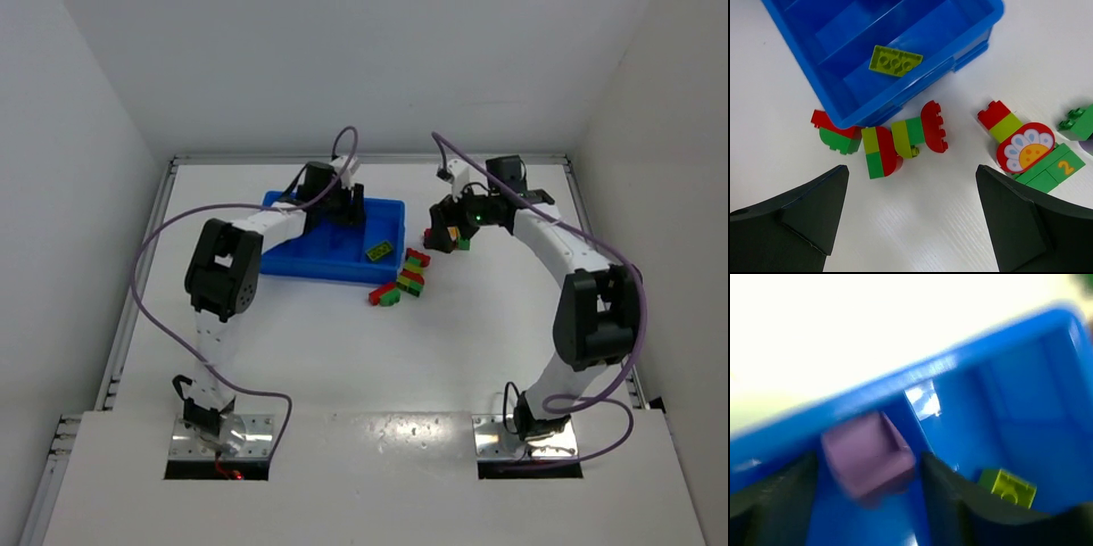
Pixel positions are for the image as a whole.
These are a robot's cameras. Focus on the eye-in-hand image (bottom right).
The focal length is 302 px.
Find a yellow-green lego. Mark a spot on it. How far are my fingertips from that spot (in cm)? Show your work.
Where the fingertips would meet: pixel (867, 458), depth: about 14.9 cm
Yellow-green lego: pixel (1008, 488), depth: about 19.6 cm
Ahead = object depth - fingertip depth = 19.6 - 14.9 = 4.7 cm
Right of the fingertips: about 9.0 cm
Down from the fingertips: about 2.6 cm
Distance = sqrt(ahead^2 + right^2 + down^2) = sqrt(4.7^2 + 9.0^2 + 2.6^2) = 10.5 cm
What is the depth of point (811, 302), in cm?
19.3
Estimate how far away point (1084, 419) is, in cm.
15.0
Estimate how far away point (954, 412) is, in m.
0.211
